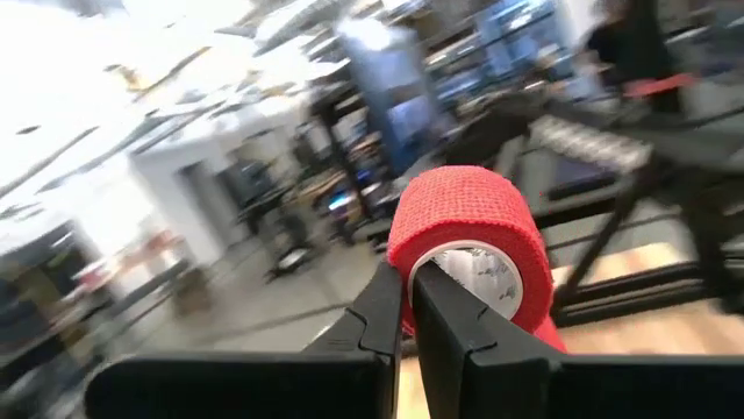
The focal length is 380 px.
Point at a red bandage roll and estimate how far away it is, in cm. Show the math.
Position in the image: (463, 210)
Edge pixels: (388, 249), (543, 249)
Apparent size = 543 - 388 = 155 px
True size: about 4.1 cm
Distance from the camera = focal length * true size / apparent size = 380 * 4.1 / 155 = 10.1 cm
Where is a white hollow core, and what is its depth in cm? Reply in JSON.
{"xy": [473, 261], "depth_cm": 10.3}
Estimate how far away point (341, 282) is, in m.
3.687
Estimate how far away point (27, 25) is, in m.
2.643
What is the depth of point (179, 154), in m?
4.684
